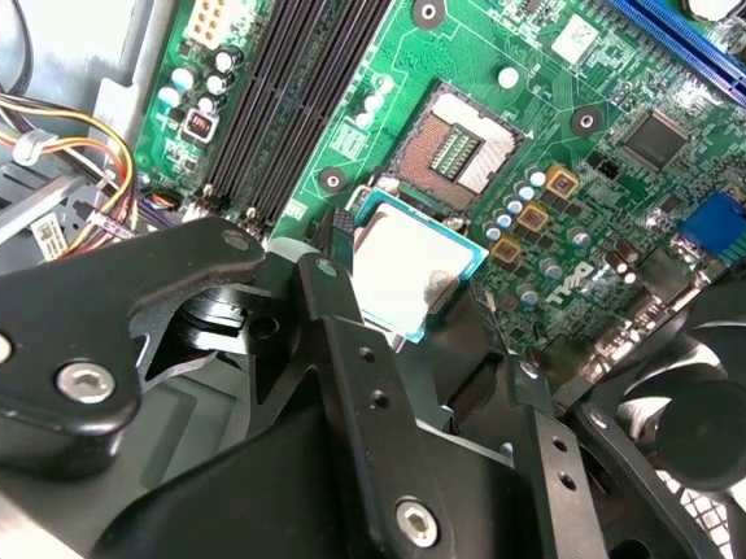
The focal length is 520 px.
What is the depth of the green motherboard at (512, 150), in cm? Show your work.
True size ≈ 15.6 cm
Opposite edges: (350, 74), (678, 229)
Apparent size = sqrt((678 - 350)^2 + (229 - 74)^2) = 363 px
Depth = focal length * true size / apparent size = 520 * 15.6 / 363 = 22.3 cm
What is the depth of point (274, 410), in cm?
10.2
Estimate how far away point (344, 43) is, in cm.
18.9
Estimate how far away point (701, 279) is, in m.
0.208
